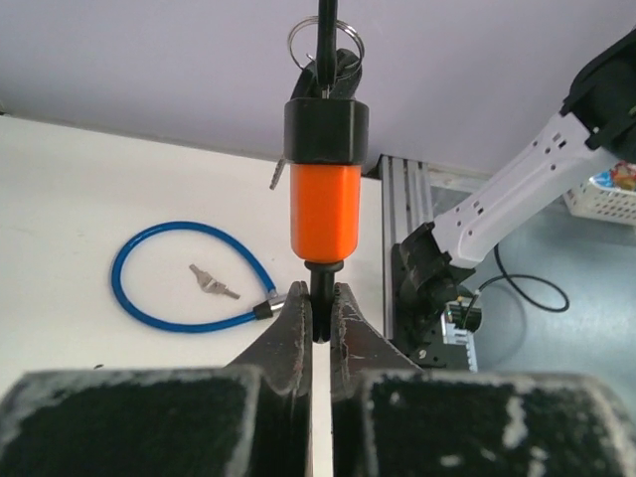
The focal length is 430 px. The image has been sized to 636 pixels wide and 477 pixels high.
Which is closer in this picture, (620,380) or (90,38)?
(620,380)

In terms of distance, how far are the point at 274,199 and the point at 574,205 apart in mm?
560

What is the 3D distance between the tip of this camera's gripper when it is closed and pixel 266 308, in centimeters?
43.7

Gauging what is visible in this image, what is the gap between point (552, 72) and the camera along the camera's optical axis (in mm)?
664

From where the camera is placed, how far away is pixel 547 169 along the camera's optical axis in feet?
1.34

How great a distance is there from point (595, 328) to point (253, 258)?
0.54m

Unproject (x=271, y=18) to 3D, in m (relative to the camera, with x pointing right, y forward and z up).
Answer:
(-0.069, 0.635, 0.327)

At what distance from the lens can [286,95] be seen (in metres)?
0.74

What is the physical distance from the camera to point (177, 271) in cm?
61.1

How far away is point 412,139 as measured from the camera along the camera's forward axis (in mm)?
787

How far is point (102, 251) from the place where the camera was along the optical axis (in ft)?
2.01

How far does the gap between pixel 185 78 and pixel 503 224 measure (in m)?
0.56

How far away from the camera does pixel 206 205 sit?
2.270 ft

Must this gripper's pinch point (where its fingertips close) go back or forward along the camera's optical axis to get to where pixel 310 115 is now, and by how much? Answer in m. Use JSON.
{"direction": "back", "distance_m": 0.042}

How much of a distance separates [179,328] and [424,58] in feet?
1.77

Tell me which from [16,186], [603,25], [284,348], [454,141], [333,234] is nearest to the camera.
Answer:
[284,348]

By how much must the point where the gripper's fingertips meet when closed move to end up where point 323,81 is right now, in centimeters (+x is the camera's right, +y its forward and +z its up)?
(-0.1, -3.4, 6.1)

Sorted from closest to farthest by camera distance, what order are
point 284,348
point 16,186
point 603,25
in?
point 284,348, point 603,25, point 16,186

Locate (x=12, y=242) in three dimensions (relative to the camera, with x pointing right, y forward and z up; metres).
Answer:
(-0.426, 0.601, -0.006)

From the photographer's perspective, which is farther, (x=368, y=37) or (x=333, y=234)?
(x=368, y=37)

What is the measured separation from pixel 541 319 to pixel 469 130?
34.7 centimetres

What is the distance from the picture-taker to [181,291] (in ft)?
1.95

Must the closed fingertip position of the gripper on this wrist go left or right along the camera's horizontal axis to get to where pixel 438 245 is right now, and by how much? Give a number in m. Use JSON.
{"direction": "right", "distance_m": 0.143}

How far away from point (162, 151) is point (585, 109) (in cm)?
63.5

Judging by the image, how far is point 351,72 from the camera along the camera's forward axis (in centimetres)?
12.2

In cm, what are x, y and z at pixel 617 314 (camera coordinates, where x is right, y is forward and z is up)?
(48.9, 67.8, -12.4)

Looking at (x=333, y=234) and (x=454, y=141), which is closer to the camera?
(x=333, y=234)
